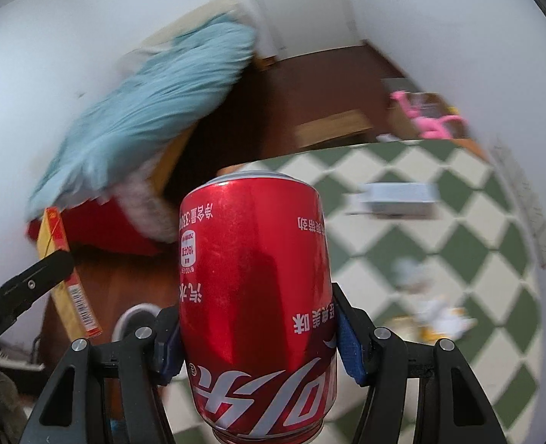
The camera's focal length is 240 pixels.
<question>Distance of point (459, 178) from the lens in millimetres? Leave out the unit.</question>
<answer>295</answer>
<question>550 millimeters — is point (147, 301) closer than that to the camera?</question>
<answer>Nope.</answer>
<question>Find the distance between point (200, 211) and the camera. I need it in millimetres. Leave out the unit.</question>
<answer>84</answer>
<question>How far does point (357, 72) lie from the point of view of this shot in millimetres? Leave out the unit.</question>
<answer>1450</answer>
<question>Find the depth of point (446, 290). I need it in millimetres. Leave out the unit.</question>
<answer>227</answer>
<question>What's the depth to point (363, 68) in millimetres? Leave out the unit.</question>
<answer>1464</answer>
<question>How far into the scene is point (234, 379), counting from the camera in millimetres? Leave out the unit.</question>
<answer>66</answer>
